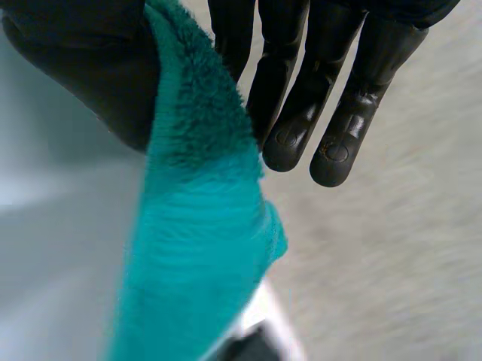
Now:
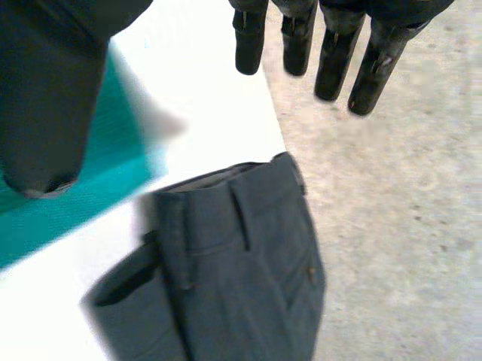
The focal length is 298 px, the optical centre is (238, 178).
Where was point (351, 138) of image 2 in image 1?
[314, 276]
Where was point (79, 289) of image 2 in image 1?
out of view
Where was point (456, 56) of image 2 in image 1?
[372, 203]
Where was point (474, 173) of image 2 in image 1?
[424, 290]
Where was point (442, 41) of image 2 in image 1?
[359, 194]
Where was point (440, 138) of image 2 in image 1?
[385, 266]
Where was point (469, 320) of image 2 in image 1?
out of view
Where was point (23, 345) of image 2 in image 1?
out of view
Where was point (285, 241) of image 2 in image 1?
out of view
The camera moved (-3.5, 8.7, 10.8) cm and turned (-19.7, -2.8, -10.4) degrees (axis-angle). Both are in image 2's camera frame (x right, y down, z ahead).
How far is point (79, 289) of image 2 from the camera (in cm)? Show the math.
In image 1: out of view, so can't triangulate
Depth by eye: about 15.9 cm
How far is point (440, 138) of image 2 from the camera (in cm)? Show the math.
In image 1: (385, 266)
Lens distortion: small
Without the rotation = (385, 266) rotated by (19.7, 2.8, 10.4) degrees = (386, 188)
Shift in x = 386 - 440 = -54 px
Pixels from centre = 386 - 238 = 148 px
Depth = (focal length * move right - pixels from centre * move ahead) / shift = (298 * (-3.5) - 148 * 10.8) / (-54) = (-1043 - 1598.4) / (-54) = -2641.4 / (-54) = 48.9 cm
